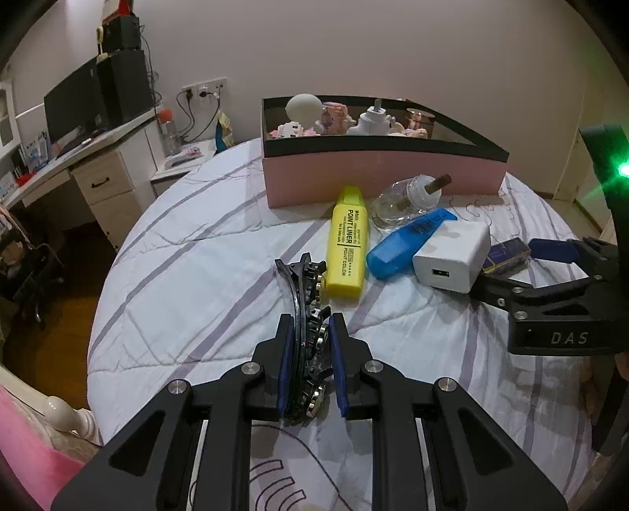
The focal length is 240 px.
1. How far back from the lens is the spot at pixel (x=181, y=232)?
Depth: 17.5 centimeters.
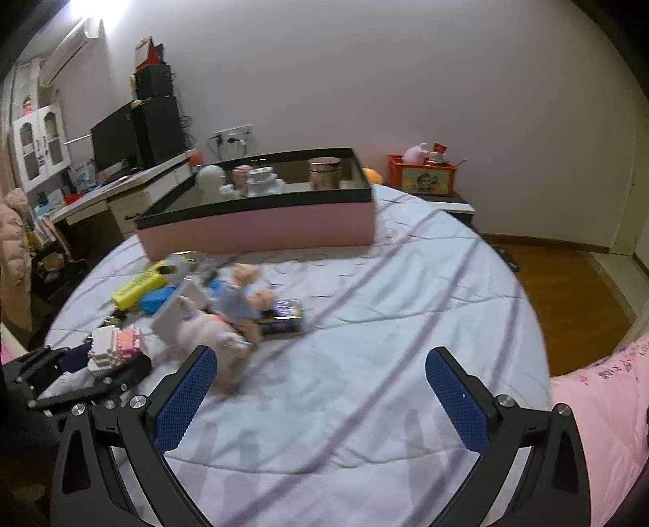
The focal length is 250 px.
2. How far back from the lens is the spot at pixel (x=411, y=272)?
Depth: 20.4 centimeters.
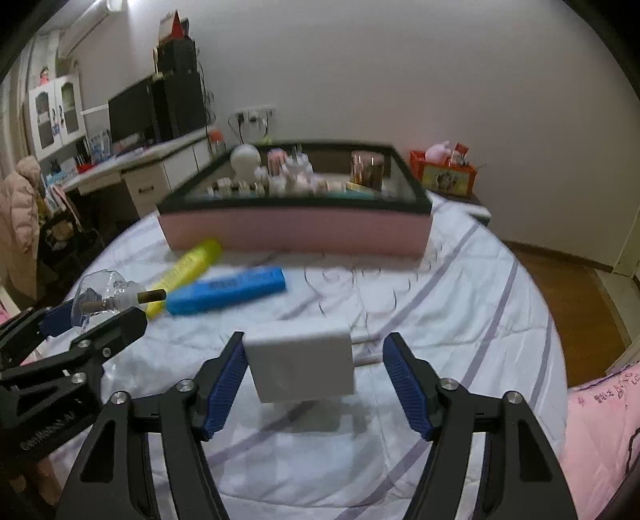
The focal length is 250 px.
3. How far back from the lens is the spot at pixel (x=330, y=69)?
Depth: 91.2 centimeters.
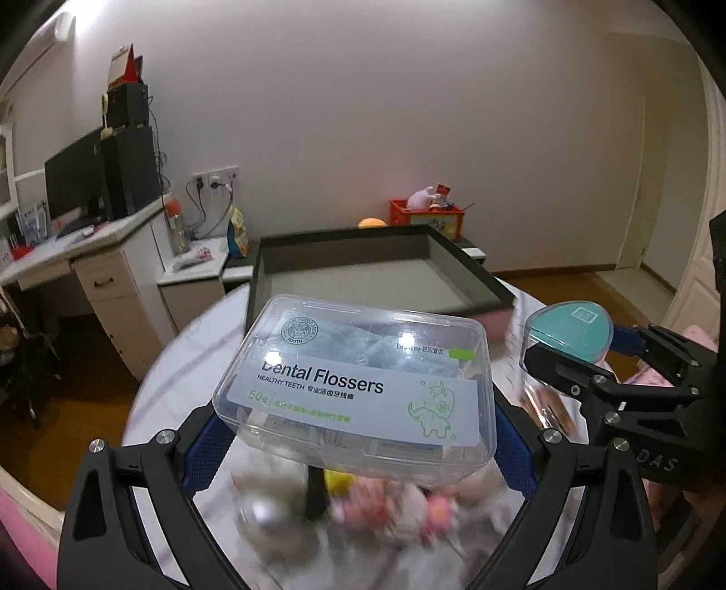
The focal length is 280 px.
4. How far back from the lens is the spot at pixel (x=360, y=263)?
Depth: 44.0 centimeters.
